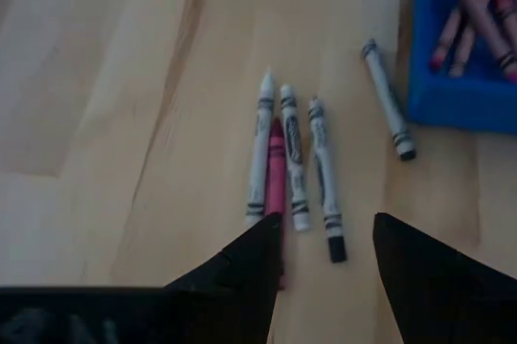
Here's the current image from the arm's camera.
(1) To pass between the pinkish-red wax crayon near column 450, row 29 and the silvery-grey crayon near column 333, row 224 without going around either, which side of the silvery-grey crayon near column 333, row 224 should the fingers skim past, right or left?
Solution: Right.
(2) Scanning the photo bottom row first and moving up, which gets encountered earlier, the silvery-grey crayon near column 333, row 224 or the pink crayon near column 276, row 170?
Solution: The silvery-grey crayon.
(3) Between the pinkish-red wax crayon near column 450, row 29 and the pink crayon near column 276, row 170, which would min() with key set to pixel x return, the pinkish-red wax crayon near column 450, row 29 or the pink crayon near column 276, row 170?
Solution: The pink crayon.
